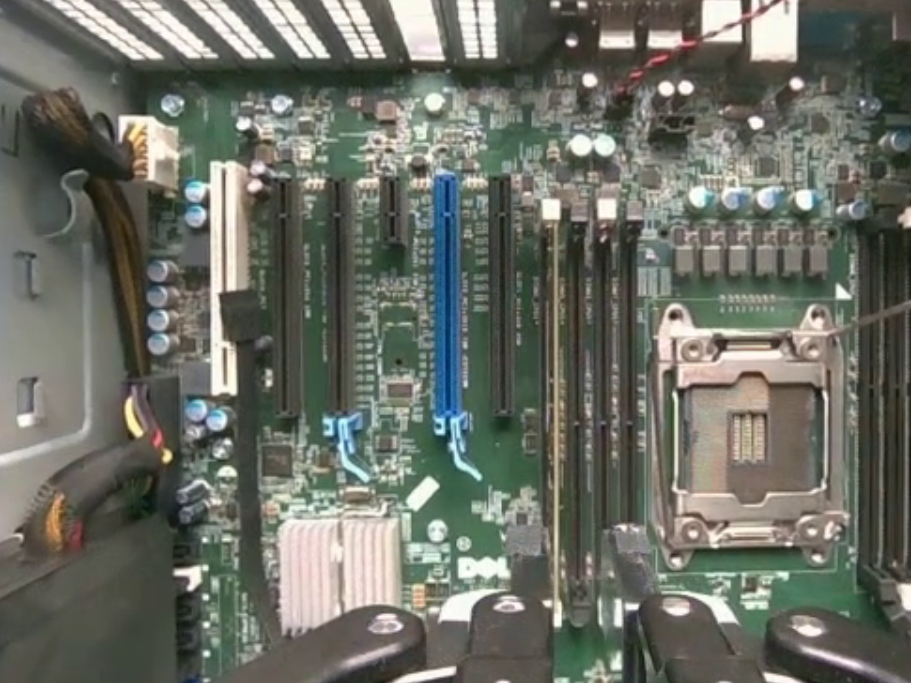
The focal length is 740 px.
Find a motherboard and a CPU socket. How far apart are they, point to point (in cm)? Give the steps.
Motherboard: pixel (566, 299), depth: about 28.5 cm
CPU socket: pixel (746, 426), depth: about 28.7 cm
Difference in the image plane: about 8.6 cm
Depth difference = 28.7 - 28.5 = 0.2 cm
Total distance = sqrt(difference in the image plane^2 + depth difference^2) = sqrt(8.6^2 + 0.2^2) = 8.6 cm
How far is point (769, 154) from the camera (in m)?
0.289
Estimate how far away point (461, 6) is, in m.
0.227
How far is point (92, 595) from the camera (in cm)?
21.2
